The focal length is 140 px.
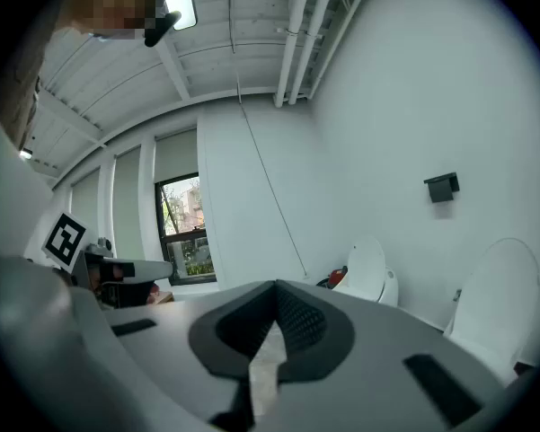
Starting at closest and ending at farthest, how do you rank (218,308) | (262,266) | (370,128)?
1. (218,308)
2. (370,128)
3. (262,266)

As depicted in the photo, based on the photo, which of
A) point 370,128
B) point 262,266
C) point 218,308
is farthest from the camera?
point 262,266

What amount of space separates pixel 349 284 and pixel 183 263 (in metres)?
1.927

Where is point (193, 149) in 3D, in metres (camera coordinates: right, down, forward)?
(-1.001, -0.861, 1.534)

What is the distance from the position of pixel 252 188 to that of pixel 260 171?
210mm

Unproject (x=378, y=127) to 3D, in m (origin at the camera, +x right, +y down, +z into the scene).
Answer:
(0.803, -0.654, 0.725)

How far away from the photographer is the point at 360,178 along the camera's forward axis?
1.071 meters

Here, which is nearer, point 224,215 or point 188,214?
point 224,215

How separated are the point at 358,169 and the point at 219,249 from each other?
5.128 ft

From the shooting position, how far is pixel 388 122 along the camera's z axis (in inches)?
24.77

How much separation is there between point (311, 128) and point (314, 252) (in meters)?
1.553

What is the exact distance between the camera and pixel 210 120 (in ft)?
4.686

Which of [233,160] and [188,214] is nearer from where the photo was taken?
[233,160]

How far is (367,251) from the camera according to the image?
77.4 centimetres

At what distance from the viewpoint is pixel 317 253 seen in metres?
1.416

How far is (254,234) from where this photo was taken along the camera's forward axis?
4.509ft

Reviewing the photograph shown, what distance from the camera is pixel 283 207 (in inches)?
56.03

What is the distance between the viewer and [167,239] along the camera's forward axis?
157.2 centimetres

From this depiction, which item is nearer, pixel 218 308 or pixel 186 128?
pixel 218 308

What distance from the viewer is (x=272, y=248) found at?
4.524ft

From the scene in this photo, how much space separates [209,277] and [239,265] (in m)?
0.623

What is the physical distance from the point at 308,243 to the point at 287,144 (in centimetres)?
118.1

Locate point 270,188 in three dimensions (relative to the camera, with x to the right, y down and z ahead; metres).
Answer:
(-0.001, -0.298, 1.427)
